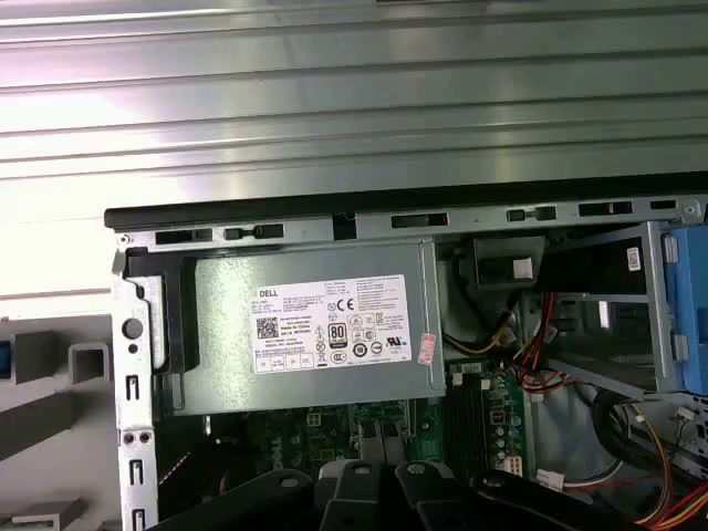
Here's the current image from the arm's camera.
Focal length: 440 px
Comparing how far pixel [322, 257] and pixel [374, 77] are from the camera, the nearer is pixel [322, 257].
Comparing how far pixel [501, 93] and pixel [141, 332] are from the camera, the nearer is pixel [141, 332].
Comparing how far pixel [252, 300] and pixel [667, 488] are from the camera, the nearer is pixel [252, 300].
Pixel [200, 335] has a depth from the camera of 21.3 centimetres.
